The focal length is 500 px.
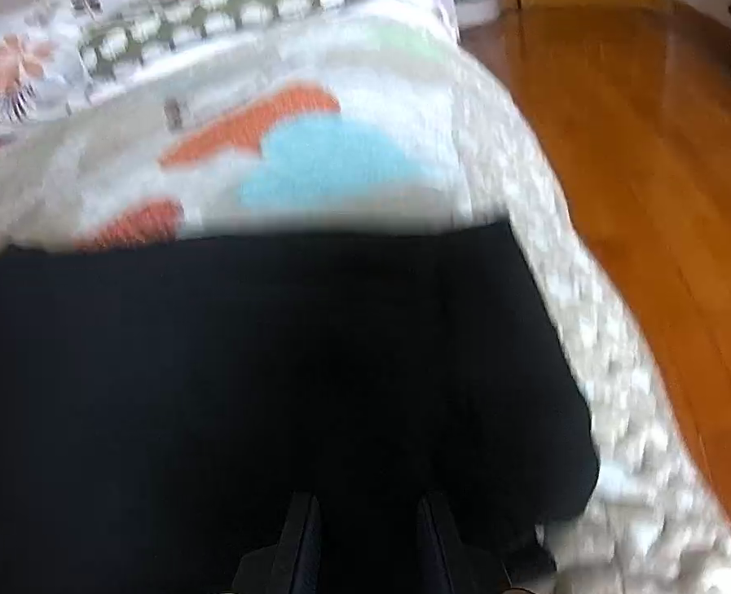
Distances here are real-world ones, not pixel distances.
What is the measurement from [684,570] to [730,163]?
4.448 feet

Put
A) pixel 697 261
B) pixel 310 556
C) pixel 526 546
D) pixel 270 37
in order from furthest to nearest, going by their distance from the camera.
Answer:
1. pixel 697 261
2. pixel 270 37
3. pixel 526 546
4. pixel 310 556

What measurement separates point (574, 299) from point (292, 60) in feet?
1.05

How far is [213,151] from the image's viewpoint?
11.20 inches

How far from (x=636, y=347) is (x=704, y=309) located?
0.72 m

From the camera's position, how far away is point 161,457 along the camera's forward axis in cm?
13.5

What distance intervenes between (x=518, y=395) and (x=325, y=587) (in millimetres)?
72

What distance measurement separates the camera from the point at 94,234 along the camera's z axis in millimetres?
268

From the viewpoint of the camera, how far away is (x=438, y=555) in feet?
0.27

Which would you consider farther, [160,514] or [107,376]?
[107,376]

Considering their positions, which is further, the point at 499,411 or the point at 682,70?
the point at 682,70

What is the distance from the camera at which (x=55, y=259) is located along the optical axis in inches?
8.66

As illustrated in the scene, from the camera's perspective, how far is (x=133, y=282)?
0.19 m

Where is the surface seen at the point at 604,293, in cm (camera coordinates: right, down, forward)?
(11.7, -0.5, 22.9)

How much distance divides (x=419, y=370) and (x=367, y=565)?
5.6 centimetres

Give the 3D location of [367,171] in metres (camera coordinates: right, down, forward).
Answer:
(0.001, -0.063, 0.246)

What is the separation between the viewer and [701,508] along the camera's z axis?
131 mm

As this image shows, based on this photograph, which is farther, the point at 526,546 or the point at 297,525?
the point at 526,546

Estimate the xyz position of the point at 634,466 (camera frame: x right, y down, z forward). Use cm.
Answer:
(9.2, 5.4, 14.6)

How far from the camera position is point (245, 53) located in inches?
19.38

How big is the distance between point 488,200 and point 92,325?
19.3 cm

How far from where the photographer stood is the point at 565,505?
0.12 meters

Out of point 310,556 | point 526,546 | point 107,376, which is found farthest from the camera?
point 107,376
